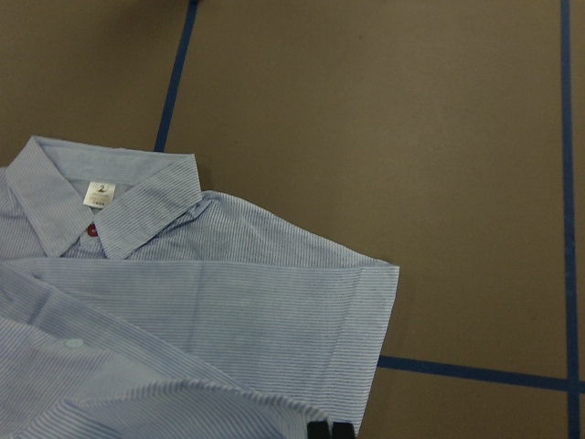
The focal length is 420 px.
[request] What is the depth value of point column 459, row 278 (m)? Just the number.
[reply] 0.381
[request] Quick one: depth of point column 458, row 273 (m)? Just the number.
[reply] 0.382
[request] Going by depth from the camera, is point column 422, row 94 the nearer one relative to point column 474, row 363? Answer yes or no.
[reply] no
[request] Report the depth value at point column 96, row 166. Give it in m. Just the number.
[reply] 0.410
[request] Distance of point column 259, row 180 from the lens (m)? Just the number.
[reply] 0.408
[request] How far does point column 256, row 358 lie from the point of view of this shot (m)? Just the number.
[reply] 0.361
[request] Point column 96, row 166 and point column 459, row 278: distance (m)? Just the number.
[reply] 0.357
